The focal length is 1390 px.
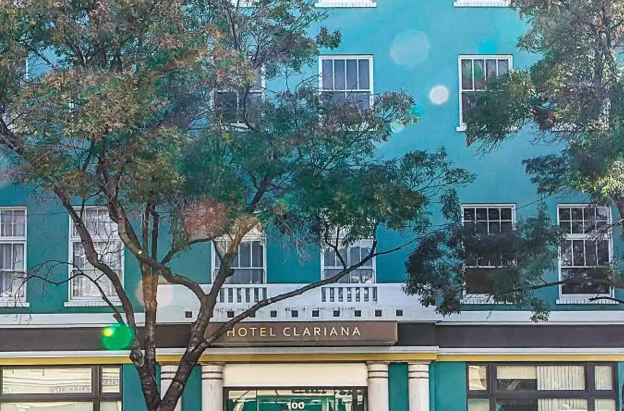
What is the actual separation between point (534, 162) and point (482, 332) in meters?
5.33

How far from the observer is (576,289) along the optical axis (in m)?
32.0

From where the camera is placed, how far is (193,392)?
32323mm

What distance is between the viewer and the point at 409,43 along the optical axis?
33404mm

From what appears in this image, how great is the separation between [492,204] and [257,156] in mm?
8909

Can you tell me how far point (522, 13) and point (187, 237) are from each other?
7868 mm

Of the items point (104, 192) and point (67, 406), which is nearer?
point (104, 192)

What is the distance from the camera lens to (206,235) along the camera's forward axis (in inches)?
1049

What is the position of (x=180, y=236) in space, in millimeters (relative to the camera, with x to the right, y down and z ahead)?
(-2516, 598, 26729)

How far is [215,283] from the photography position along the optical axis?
27.8 metres

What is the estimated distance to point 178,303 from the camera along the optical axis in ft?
104

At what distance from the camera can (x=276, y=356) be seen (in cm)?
3210

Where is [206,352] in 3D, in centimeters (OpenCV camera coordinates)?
(-241, 333, 3190)

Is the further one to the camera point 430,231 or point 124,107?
point 430,231

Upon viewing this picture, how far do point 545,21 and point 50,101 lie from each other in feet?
31.4

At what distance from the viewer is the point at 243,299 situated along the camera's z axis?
1237 inches

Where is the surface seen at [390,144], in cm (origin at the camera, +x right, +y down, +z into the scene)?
(188, -147, 3312)

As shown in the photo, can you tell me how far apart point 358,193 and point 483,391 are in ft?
27.4

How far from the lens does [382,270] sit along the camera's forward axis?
32.7 m

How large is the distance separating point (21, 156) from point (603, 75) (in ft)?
36.7

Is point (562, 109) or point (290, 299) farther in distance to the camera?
point (290, 299)
